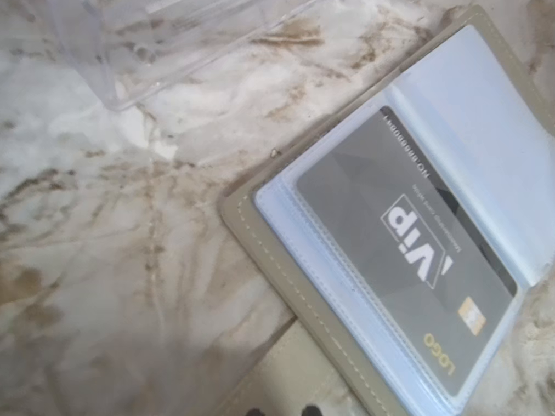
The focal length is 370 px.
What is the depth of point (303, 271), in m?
0.117
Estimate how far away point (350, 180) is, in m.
0.129
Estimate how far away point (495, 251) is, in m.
0.149
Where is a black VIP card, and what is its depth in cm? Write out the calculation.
Pixel: (379, 197)
Edge pixels: (339, 143), (486, 344)
Apparent span = √((486 - 339)² + (344 - 143)²) = 249 px
Physical span ≈ 8.7 cm
Distance = focal length × physical span / apparent span = 370 × 8.7 / 249 = 12.9 cm
